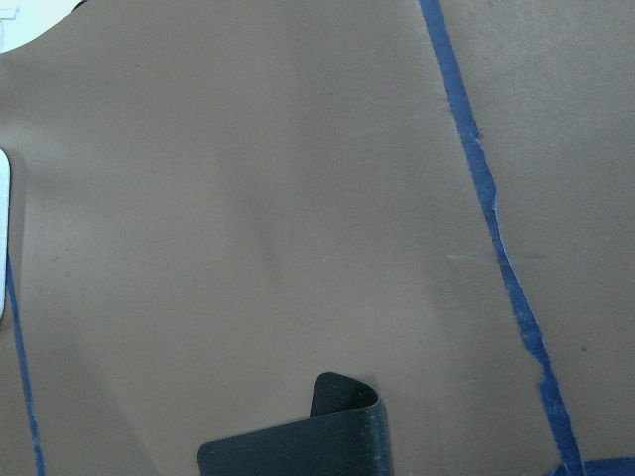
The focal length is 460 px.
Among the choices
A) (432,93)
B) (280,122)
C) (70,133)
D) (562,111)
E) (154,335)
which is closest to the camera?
(562,111)

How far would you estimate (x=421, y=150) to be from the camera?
265 millimetres

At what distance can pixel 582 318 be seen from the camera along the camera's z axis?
0.229 meters

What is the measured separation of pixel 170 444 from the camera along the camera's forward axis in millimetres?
332

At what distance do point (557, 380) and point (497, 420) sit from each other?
0.123 feet

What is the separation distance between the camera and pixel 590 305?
0.747 ft

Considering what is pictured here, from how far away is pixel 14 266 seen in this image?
0.410 m

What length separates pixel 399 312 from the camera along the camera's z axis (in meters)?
0.267

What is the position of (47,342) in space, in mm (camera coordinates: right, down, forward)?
(-231, 90, 390)

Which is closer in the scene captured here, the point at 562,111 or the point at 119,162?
the point at 562,111

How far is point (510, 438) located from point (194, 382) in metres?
0.206

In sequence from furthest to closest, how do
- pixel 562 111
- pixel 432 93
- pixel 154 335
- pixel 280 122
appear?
pixel 154 335 → pixel 280 122 → pixel 432 93 → pixel 562 111

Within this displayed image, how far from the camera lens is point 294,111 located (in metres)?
0.300

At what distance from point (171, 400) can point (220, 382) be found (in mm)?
47

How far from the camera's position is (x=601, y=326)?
8.87 inches

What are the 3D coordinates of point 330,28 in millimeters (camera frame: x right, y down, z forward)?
(8, -132, 291)

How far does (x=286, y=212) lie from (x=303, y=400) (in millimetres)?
120

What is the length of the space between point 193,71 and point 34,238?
0.689 ft

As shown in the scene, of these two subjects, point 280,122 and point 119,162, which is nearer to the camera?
point 280,122

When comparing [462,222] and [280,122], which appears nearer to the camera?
[462,222]

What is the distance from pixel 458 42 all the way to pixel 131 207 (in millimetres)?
259

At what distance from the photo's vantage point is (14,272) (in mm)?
410

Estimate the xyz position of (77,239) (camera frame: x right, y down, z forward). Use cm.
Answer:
(-19.9, 0.2, 37.9)
